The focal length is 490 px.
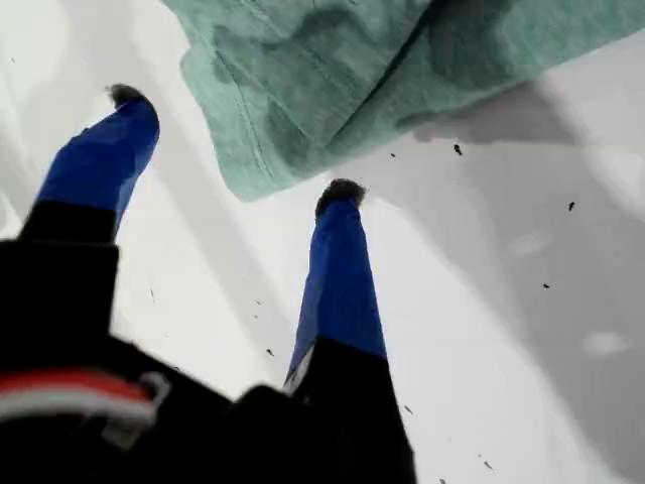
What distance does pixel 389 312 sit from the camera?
0.216 m

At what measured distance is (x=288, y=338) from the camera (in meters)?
0.269

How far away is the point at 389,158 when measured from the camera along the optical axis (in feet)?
0.599

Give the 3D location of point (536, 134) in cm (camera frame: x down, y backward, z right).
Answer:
(-3.3, -15.0, 6.6)

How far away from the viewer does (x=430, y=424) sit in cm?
23.2

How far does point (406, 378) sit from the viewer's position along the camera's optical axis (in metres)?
0.229

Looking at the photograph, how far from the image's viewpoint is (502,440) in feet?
0.699

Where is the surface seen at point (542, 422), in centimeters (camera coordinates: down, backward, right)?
(7.2, -19.8, 8.9)

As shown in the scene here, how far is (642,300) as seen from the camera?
0.509 ft

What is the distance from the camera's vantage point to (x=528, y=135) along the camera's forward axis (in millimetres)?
152

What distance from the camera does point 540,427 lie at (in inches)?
7.83

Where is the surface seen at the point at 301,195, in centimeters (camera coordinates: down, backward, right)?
(-2.1, -21.8, -0.8)
